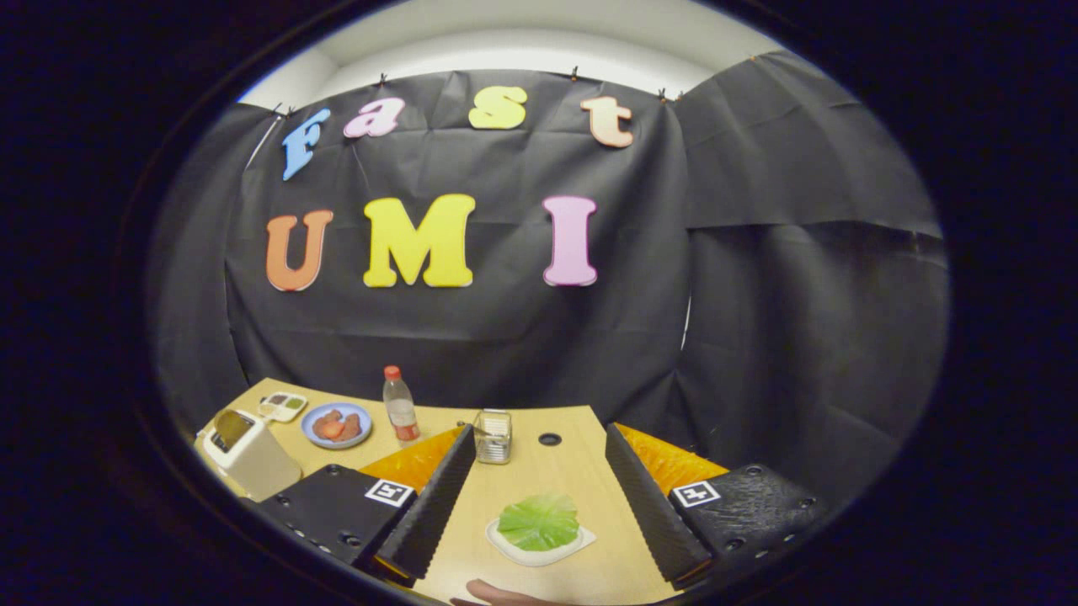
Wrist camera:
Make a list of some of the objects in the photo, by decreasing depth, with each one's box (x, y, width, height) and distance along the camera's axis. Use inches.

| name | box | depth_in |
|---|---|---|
| pink letter | [542, 196, 55, 90] | 31.3 |
| yellow letter | [363, 194, 112, 93] | 28.7 |
| orange letter | [580, 96, 53, 51] | 28.1 |
| wire mesh basket | [473, 409, 39, 56] | 19.4 |
| plastic bottle | [383, 365, 37, 82] | 17.3 |

